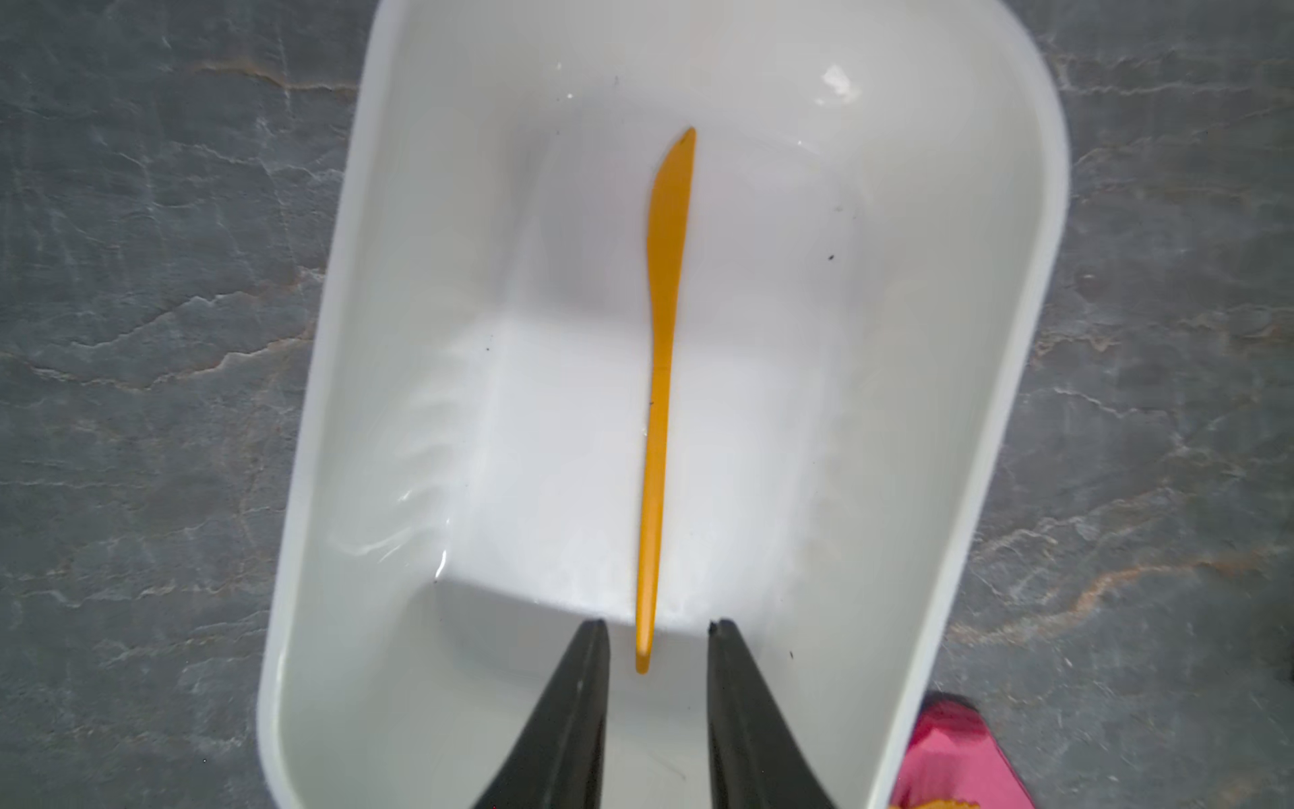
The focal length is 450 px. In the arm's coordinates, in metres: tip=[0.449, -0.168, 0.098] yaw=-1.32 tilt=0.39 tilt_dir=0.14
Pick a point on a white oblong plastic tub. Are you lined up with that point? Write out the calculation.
White oblong plastic tub: at (364, 351)
Going straight down, the gripper lands at: (640, 516)
Offset right in the image ≈ -0.070 m
Offset up in the image ≈ 0.059 m
Image right, in the arm's axes = (cos(yaw), sin(yaw)) = (cos(-1.32), sin(-1.32)) = (0.248, -0.969)
Image up, in the arm's axes = (-sin(yaw), cos(yaw)) = (0.969, 0.248)
Move = offset right * image right + offset up * image up = -0.070 * (0.248, -0.969) + 0.059 * (0.969, 0.248) = (0.040, 0.082) m
Target = tip + move = (0.449, -0.168) + (0.040, 0.082) = (0.489, -0.086) m
Distance to move = sqrt(0.040^2 + 0.082^2) = 0.091 m
Lined up (within 0.02 m)? 0.091 >= 0.02, so no
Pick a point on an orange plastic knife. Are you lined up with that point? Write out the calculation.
Orange plastic knife: at (658, 392)
Going straight down, the gripper lands at: (640, 516)
Offset right in the image ≈ 0.008 m
Offset up in the image ≈ 0.046 m
Image right, in the arm's axes = (cos(yaw), sin(yaw)) = (cos(-1.32), sin(-1.32)) = (0.248, -0.969)
Image up, in the arm's axes = (-sin(yaw), cos(yaw)) = (0.969, 0.248)
Move = offset right * image right + offset up * image up = 0.008 * (0.248, -0.969) + 0.046 * (0.969, 0.248) = (0.047, 0.004) m
Target = tip + move = (0.449, -0.168) + (0.047, 0.004) = (0.496, -0.164) m
Distance to move = sqrt(0.047^2 + 0.004^2) = 0.047 m
Lined up (within 0.02 m)? 0.047 >= 0.02, so no
